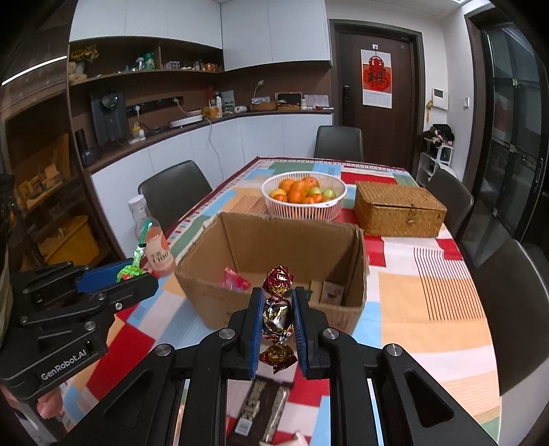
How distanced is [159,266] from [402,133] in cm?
249.2

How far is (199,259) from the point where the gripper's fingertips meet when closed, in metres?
0.21

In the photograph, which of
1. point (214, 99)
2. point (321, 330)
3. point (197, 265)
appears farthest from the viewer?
point (214, 99)

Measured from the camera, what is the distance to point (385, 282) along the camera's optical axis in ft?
1.28

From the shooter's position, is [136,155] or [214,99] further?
[214,99]

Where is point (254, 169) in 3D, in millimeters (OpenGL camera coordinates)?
(-115, 329, -1008)

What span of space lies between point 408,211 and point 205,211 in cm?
60.8

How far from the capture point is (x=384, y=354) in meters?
0.06

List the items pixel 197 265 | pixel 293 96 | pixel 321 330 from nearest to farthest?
pixel 321 330
pixel 197 265
pixel 293 96

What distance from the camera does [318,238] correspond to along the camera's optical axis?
324mm

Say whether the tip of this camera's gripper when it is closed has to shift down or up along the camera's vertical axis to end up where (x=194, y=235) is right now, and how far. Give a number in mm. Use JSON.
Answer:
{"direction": "up", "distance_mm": 39}

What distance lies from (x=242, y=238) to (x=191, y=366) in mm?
313

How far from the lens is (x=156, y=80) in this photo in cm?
116.4

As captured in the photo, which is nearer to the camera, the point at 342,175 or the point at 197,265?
the point at 197,265

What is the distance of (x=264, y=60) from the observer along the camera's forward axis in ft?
4.66

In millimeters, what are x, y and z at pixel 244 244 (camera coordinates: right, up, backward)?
(-60, -15, -377)

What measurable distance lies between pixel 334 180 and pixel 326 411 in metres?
0.63

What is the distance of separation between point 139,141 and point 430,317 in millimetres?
1575

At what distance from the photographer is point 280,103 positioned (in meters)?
1.78

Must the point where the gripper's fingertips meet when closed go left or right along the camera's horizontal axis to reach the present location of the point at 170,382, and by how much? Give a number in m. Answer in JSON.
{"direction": "left", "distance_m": 0.036}

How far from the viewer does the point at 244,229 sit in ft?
1.16

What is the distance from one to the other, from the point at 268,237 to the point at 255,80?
2195 millimetres

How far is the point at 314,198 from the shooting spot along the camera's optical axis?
0.57 m

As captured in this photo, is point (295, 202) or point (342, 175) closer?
point (295, 202)

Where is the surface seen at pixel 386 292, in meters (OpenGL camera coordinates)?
(0.215, -0.112, -0.368)

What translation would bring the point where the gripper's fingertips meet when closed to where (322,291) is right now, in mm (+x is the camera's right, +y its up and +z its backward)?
(78, -62, -237)

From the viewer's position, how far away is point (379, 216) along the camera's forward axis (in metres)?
0.48
